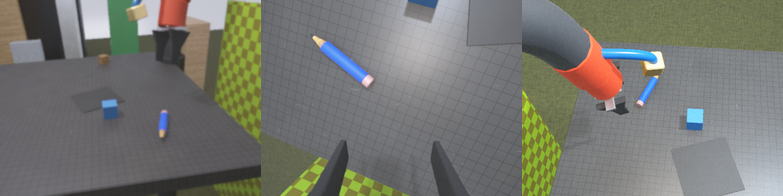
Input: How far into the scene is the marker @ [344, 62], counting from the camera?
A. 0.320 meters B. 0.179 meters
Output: B. 0.179 meters
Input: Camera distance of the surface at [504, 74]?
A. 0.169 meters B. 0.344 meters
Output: A. 0.169 meters
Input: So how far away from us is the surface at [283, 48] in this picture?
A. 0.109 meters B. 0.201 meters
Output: B. 0.201 meters
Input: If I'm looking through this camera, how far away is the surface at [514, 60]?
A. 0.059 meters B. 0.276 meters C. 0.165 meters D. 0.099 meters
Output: C. 0.165 meters
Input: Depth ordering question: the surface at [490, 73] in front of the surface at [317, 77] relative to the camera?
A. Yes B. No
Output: A. Yes
